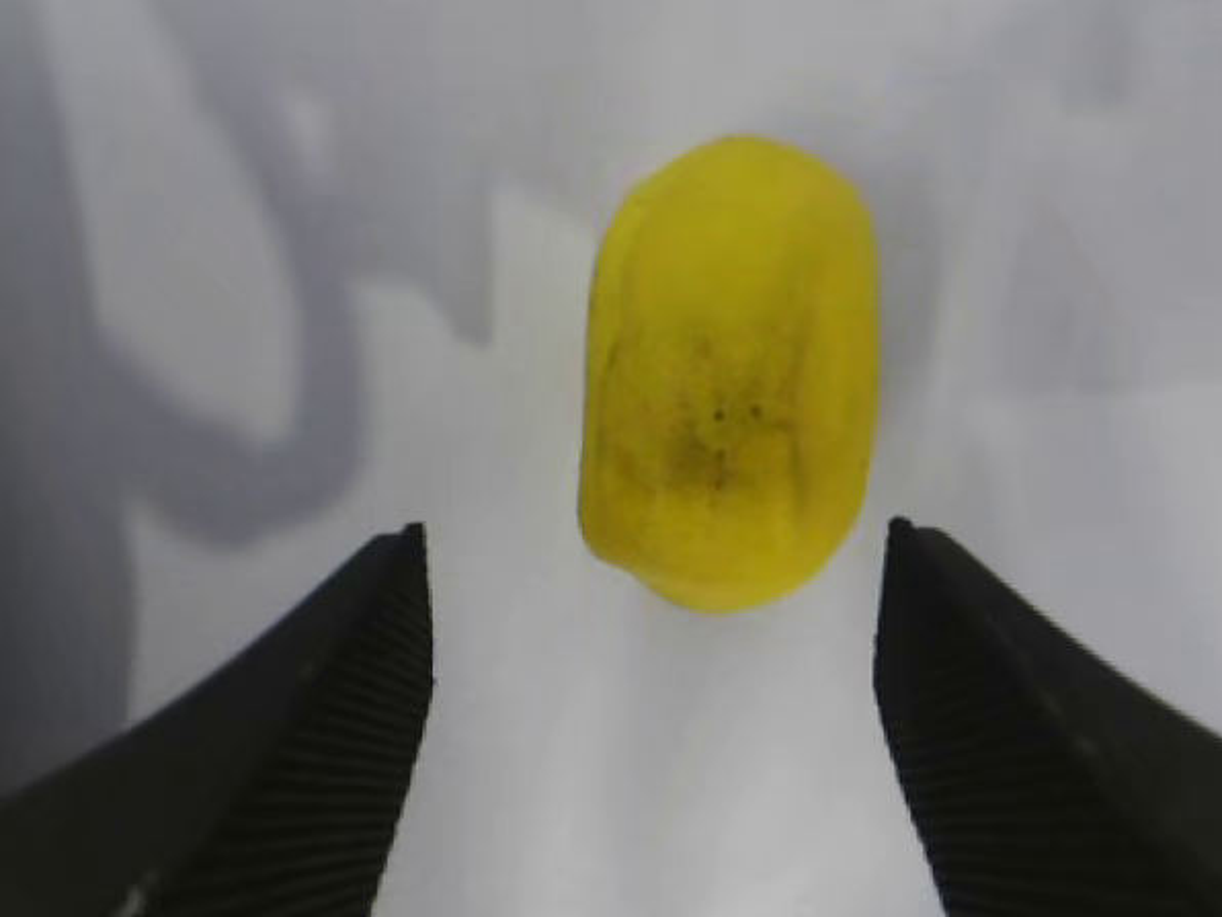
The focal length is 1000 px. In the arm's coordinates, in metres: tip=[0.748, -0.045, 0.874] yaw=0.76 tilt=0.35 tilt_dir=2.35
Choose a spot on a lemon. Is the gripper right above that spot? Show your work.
Lemon: at (732, 372)
Going straight down, the gripper lands at: (649, 566)
Error right in the picture ≈ 0.011 m
Error up in the picture ≈ 0.026 m
Picture right, in the arm's axes = (cos(yaw), sin(yaw)) = (cos(0.76), sin(0.76)) = (0.725, 0.689)
Picture up, in the arm's axes = (-sin(yaw), cos(yaw)) = (-0.689, 0.725)
Move = error right × picture right + error up × picture up = 0.011 × (0.725, 0.689) + 0.026 × (-0.689, 0.725) = (-0.010, 0.026) m
Goal = tip + move = (0.748, -0.045) + (-0.010, 0.026) = (0.738, -0.019) m
Length of the move = √((-0.010)² + 0.026²) = 0.028 m
Lined up (within 0.02 m)? 0.028 ≥ 0.02, so no
